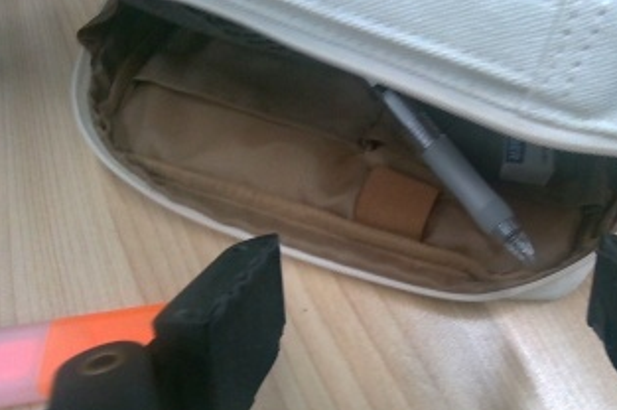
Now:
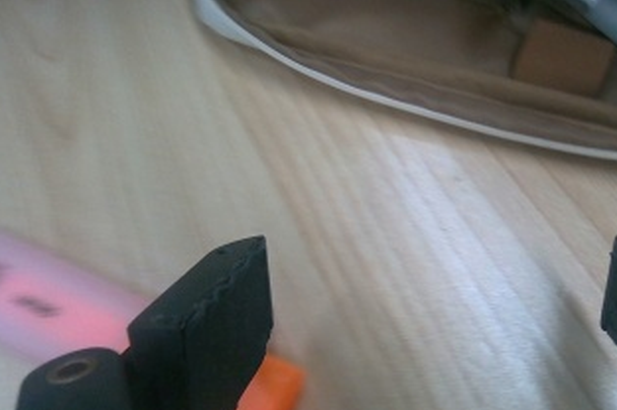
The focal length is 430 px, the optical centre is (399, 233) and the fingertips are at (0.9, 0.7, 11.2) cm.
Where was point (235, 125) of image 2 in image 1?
[119, 256]
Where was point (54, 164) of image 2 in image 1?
out of view
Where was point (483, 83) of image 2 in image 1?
[329, 223]
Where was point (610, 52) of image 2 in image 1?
[434, 195]
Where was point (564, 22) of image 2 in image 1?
[406, 161]
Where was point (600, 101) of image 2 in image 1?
[424, 243]
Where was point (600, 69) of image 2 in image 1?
[424, 212]
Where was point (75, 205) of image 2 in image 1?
out of view
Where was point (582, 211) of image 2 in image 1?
[408, 340]
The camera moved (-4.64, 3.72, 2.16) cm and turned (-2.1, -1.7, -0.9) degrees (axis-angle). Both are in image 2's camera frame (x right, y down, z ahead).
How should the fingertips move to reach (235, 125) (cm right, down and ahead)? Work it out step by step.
Match in image 1: (119, 256)
Lens distortion: small
Without the rotation = (119, 256) rotated by (2.1, 1.7, 0.9) degrees = (137, 236)
Disparity in y = 236 - 125 = 111 px
Pixels from centre = 236 - 233 = 3 px
Depth = (focal length * move down - pixels from centre * move ahead) / disparity = (430 * 3.72 - 3 * 2.16) / 111 = (1599.6 - 6.48) / 111 = 1593.12 / 111 = 14.4 cm
Right of the camera = (x - centre x) * depth / focal length = (235 - 399) * 14.4 / 430 = -5.5 cm
Down from the camera = (y - centre y) * depth / focal length = (125 - 233) * 14.4 / 430 = -3.6 cm
From the fingertips = (right, down, depth) - fingertips = (-5.5, -3.6, 14.4) - (0.9, 0.7, 11.2) = (-6.4, -4.3, 3.2) cm
Would closing now pinch that exact spot? no
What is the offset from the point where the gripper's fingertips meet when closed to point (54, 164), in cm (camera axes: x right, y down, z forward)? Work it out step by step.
Match in image 1: out of view, so can't triangulate
Depth: about 14.0 cm
Right of the camera: about -11.4 cm
Down from the camera: about -2.3 cm
From the fingertips = (right, down, depth) - fingertips = (-11.4, -2.3, 14.0) - (0.9, 0.7, 11.2) = (-12.3, -3.0, 2.8) cm
Would closing now pinch that exact spot? no
